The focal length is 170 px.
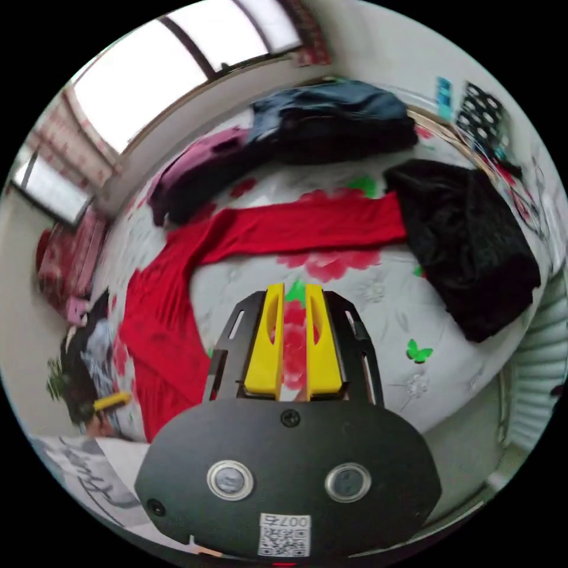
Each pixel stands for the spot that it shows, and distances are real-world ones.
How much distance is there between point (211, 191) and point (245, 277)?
1.223 feet

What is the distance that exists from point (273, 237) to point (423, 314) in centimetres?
32.0

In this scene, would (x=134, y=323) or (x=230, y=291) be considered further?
(x=134, y=323)

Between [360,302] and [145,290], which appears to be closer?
[360,302]

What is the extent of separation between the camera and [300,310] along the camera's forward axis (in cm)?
28.1

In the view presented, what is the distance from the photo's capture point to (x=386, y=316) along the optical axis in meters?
0.233

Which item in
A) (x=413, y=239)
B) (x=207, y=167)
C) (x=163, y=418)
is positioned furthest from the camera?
(x=207, y=167)

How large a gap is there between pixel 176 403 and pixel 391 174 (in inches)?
26.86

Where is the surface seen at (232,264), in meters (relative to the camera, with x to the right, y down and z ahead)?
(-0.112, -0.058, 0.365)

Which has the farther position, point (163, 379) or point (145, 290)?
point (145, 290)

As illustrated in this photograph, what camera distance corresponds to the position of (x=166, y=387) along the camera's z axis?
1.057 feet

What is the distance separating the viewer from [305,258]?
308 millimetres

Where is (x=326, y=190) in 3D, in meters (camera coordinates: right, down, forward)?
(0.107, -0.233, 0.342)

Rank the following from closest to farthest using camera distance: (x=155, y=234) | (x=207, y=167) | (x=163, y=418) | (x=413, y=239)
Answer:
(x=413, y=239) → (x=163, y=418) → (x=207, y=167) → (x=155, y=234)

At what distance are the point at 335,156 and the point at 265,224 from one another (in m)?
0.270

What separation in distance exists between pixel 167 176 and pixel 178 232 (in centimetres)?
21.9

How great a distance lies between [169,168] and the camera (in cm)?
44.6

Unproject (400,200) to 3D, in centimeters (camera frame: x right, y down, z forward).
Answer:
(21.5, -16.1, 23.0)

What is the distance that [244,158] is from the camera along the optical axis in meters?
0.412

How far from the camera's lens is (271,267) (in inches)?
12.85

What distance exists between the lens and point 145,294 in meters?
0.464

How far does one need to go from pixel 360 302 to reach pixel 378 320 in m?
0.043

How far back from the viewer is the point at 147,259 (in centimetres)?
55.5
